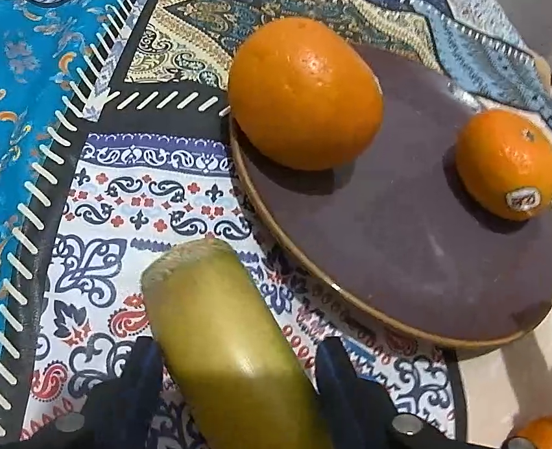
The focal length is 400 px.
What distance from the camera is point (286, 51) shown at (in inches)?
5.49

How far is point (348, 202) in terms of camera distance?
0.180 meters

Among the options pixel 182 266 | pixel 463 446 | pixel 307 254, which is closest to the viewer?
pixel 463 446

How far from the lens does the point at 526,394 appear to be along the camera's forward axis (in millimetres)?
153

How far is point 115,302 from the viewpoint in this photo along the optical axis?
131 millimetres

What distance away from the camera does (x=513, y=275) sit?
0.582 ft

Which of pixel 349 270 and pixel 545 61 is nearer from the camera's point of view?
pixel 349 270

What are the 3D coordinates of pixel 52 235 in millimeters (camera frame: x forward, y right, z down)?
(136, -86, 3)

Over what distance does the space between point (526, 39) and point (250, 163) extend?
85.02 inches

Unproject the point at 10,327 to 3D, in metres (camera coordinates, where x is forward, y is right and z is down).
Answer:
(0.119, -0.096, 0.037)

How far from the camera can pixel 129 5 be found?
8.48 inches

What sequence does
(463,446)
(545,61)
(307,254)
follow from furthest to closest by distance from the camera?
(545,61), (307,254), (463,446)

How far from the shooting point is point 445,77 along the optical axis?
0.244m

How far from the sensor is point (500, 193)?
0.582 ft

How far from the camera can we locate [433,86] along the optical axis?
24.1 cm

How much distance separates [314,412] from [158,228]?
0.090 meters

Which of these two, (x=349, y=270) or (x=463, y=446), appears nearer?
(x=463, y=446)

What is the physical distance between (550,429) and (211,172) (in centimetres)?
18.5

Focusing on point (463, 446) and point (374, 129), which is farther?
point (374, 129)

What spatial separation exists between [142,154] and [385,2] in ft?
0.962

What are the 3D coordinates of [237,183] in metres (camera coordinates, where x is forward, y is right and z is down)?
(0.169, -0.016, -0.017)

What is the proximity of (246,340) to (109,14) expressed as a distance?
20.3 centimetres

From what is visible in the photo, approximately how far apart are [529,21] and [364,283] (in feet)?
6.885
